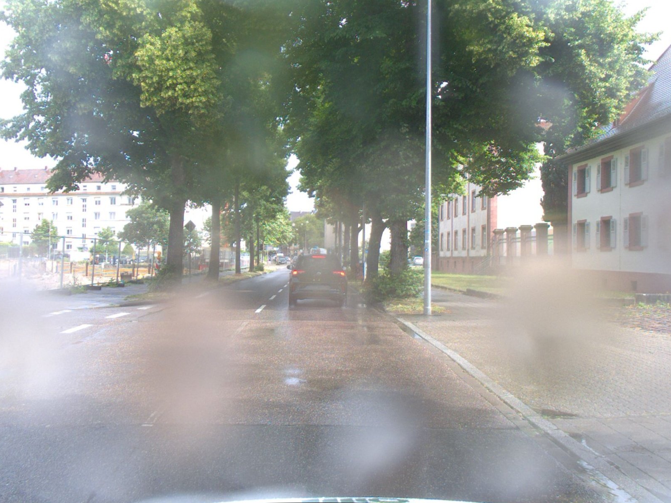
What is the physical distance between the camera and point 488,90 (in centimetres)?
2049

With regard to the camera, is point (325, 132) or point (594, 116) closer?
point (594, 116)

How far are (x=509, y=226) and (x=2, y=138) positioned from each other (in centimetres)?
3712

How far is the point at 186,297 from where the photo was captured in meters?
25.5

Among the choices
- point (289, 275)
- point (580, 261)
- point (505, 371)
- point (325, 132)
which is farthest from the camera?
point (580, 261)

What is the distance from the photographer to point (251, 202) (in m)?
61.7

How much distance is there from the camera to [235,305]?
20.0 m

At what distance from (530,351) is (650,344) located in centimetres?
214

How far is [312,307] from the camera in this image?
64.2ft

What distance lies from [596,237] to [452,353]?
29221 millimetres

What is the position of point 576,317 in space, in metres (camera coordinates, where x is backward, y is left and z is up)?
(-15.13, -5.34, -1.39)

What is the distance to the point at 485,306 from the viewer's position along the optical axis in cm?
1929

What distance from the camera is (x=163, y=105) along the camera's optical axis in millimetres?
19860

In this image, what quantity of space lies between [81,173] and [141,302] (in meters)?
9.25

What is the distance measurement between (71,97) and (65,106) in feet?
1.28

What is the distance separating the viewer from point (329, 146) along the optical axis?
3971cm

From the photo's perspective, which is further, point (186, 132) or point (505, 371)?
point (186, 132)

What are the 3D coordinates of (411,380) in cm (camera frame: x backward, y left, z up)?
(-801, -89, -145)

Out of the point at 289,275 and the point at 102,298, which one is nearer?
the point at 289,275

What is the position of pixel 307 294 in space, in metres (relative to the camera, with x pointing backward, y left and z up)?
(-19.64, 0.81, -1.19)

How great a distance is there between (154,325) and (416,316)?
20.5 ft

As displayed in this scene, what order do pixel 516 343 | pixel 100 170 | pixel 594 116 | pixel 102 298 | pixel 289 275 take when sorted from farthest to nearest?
pixel 100 170
pixel 594 116
pixel 102 298
pixel 289 275
pixel 516 343

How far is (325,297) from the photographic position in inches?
778
